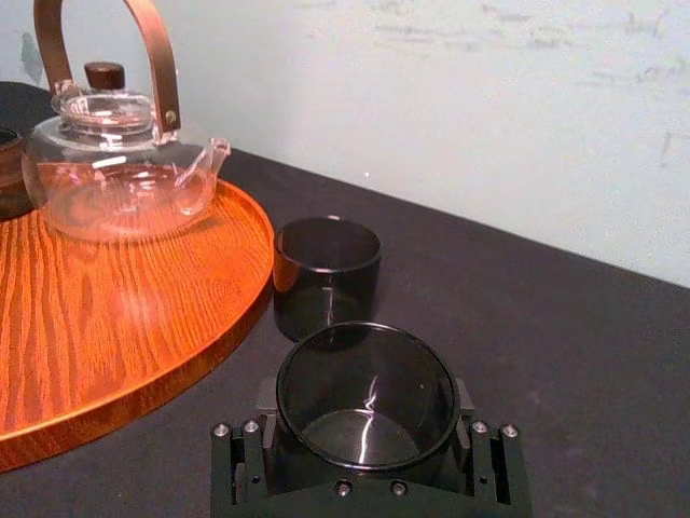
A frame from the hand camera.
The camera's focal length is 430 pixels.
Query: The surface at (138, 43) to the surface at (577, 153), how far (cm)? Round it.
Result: approximately 57 centimeters
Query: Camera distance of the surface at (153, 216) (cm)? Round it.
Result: approximately 32 centimeters
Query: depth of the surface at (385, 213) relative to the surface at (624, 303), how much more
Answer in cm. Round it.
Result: approximately 10 centimeters
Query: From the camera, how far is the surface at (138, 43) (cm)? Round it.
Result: approximately 57 centimeters
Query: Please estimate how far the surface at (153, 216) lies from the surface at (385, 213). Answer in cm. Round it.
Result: approximately 22 centimeters
